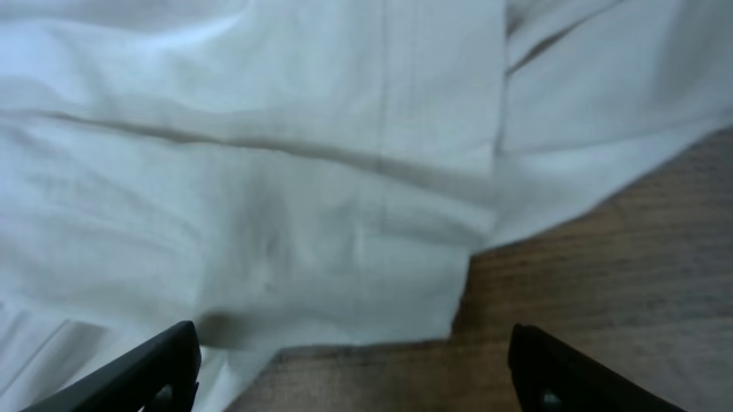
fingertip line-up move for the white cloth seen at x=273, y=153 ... 0.03 m left, 0.04 m up
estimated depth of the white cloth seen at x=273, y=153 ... 0.11 m
